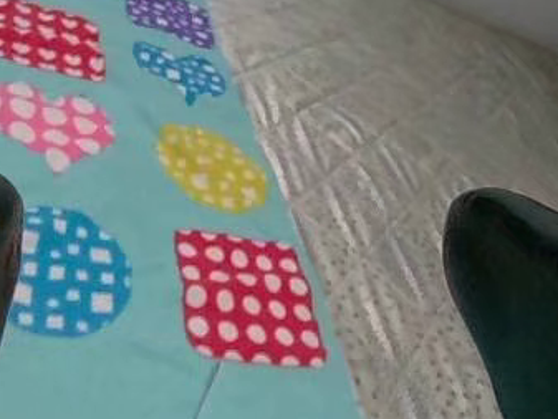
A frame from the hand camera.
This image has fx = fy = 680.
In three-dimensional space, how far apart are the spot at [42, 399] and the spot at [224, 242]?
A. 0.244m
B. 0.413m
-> A.
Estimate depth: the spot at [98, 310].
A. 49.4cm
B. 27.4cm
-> A.
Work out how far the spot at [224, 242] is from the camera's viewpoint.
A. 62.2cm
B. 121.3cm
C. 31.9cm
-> A.
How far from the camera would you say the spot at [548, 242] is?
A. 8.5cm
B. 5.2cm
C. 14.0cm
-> A.
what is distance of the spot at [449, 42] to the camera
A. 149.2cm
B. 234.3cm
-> A.
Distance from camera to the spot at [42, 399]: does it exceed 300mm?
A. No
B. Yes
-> B.
